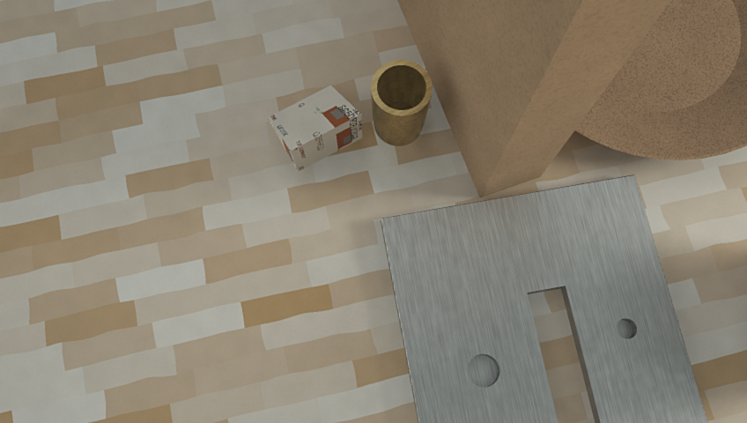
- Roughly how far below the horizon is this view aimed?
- Approximately 74 deg.
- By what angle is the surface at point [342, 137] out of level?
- Approximately 90 deg.
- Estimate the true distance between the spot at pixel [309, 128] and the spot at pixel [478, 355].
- Approximately 16 centimeters.
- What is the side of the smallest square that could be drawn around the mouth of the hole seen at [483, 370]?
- Approximately 2 centimeters.
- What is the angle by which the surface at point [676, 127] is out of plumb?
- Approximately 62 deg.
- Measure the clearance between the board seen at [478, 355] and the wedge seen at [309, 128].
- Approximately 5 centimeters.
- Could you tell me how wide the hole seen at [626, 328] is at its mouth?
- Approximately 1 centimeter.
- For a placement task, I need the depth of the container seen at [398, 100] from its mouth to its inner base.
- Approximately 4 centimeters.
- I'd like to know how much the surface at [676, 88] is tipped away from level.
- Approximately 0 deg.
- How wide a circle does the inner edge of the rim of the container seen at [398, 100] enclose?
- Approximately 3 centimeters.
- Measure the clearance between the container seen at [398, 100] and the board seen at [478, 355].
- Approximately 4 centimeters.
